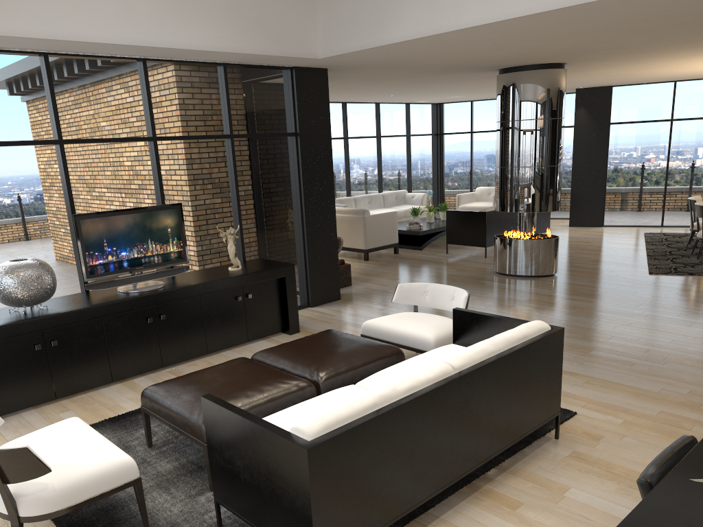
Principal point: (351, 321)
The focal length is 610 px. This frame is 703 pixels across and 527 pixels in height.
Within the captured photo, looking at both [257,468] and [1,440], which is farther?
[1,440]

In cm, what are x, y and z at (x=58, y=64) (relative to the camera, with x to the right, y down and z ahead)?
(-247, -216, 511)

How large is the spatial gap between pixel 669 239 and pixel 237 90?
803cm

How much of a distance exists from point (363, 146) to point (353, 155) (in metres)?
0.36

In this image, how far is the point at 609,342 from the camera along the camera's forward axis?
5615mm

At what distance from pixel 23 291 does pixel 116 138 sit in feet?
5.65

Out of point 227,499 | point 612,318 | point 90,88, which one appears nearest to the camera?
point 227,499

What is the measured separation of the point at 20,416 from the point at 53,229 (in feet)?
5.48

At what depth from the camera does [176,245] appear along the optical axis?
18.4ft

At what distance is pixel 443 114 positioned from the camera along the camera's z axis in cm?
1445

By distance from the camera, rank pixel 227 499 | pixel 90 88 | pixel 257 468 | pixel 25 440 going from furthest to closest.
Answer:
pixel 90 88
pixel 25 440
pixel 227 499
pixel 257 468

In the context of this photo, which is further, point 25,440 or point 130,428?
point 130,428

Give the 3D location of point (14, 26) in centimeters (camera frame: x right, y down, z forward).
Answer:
(-239, -209, 429)

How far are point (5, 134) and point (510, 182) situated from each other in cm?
591

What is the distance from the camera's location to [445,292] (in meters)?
5.22

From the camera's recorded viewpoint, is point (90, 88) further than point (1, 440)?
Yes

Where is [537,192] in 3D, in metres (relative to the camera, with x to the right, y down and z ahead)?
(2.46, -1.71, 8.01)

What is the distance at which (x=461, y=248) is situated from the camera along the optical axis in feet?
35.6

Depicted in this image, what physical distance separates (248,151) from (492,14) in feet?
9.56

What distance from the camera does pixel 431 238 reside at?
434 inches

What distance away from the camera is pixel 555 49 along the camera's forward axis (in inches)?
250

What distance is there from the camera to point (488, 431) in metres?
3.27

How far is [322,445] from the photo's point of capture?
2.41 metres
